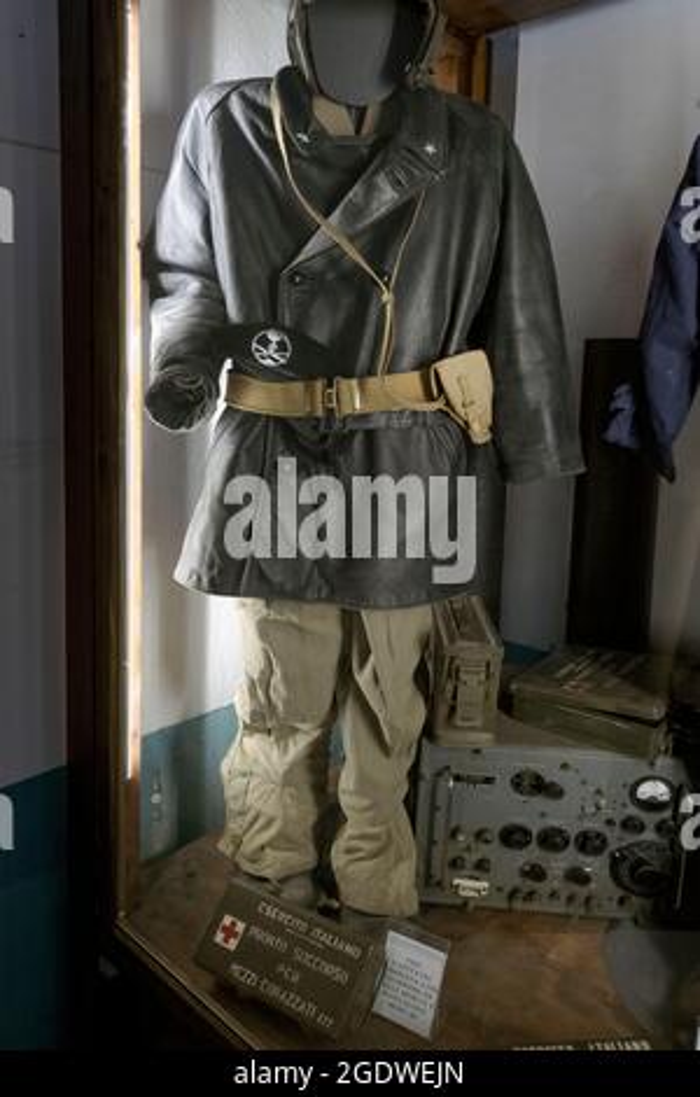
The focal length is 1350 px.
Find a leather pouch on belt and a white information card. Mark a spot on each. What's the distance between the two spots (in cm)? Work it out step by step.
Leather pouch on belt: pixel (470, 393), depth ≈ 208.5 cm
White information card: pixel (411, 983), depth ≈ 215.5 cm
Offset across the image ≈ 94.1 cm
Depth offset = 215.5 − 208.5 = 7.0 cm
Total distance = √(offset across the image² + depth offset²) = √(94.1² + 7.0²) = 94.4 cm
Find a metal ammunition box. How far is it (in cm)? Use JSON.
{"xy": [598, 699], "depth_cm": 232.0}
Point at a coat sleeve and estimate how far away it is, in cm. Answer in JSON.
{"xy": [528, 337], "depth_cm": 207.2}
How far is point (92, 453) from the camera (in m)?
2.401
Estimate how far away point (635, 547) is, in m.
2.262
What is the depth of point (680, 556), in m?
2.224
